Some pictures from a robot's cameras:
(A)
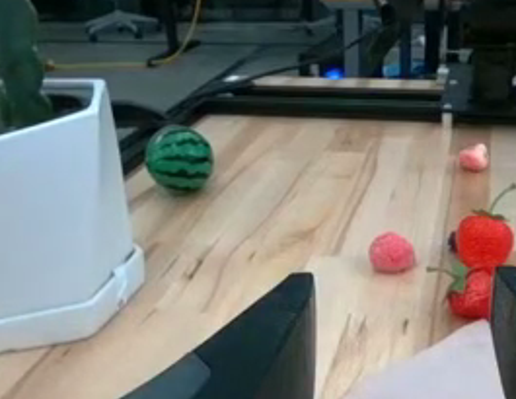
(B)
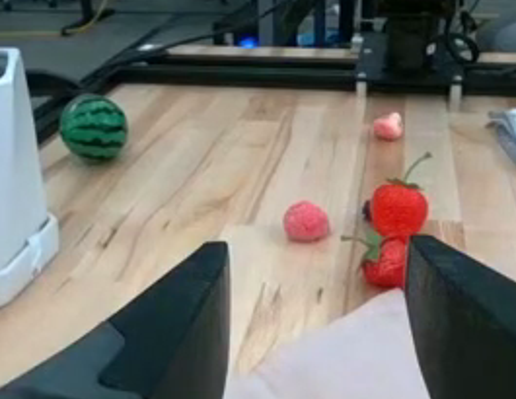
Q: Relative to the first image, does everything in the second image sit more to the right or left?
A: left
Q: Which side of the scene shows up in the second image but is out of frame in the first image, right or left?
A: right
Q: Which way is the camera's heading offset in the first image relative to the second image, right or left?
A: left
